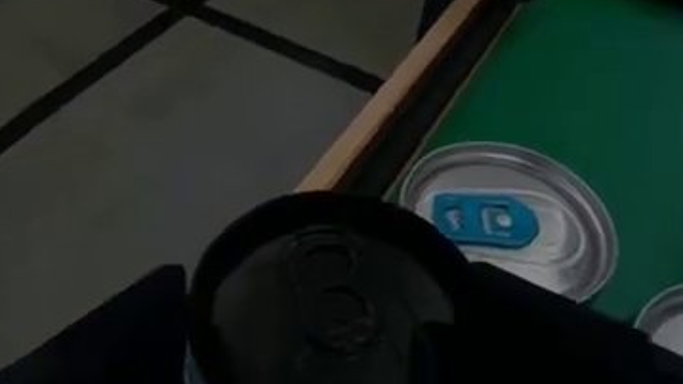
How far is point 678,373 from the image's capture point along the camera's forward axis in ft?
0.23

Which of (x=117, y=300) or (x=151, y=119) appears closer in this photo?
(x=117, y=300)

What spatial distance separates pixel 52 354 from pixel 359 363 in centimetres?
5.0

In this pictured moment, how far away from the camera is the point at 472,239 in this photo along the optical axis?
153mm

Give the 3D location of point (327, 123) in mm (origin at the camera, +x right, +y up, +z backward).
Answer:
(-42, 178, -1609)

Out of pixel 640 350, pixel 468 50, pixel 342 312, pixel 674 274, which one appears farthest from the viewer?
pixel 468 50

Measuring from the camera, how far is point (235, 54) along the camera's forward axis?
1747 millimetres

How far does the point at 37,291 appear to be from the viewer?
120.2cm

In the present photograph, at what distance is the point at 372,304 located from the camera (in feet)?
0.35

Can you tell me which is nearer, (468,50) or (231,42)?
(468,50)

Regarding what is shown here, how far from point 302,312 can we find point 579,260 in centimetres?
7.8

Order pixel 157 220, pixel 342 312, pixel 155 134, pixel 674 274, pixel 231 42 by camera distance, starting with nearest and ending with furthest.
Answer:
pixel 342 312, pixel 674 274, pixel 157 220, pixel 155 134, pixel 231 42

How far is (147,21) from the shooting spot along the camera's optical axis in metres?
1.80

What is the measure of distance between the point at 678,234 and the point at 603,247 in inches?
8.53

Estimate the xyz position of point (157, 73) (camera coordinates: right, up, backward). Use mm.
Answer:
(-514, 329, -1664)

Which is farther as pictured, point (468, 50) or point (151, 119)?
point (151, 119)

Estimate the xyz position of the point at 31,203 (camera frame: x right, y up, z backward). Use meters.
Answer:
(-0.711, -0.027, -1.336)

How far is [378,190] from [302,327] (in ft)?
0.77

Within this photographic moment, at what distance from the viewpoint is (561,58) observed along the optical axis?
0.43m

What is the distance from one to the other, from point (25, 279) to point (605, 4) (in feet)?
3.84

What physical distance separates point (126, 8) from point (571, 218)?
1.91 metres

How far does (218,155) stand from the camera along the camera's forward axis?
4.910 ft

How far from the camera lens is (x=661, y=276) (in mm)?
324
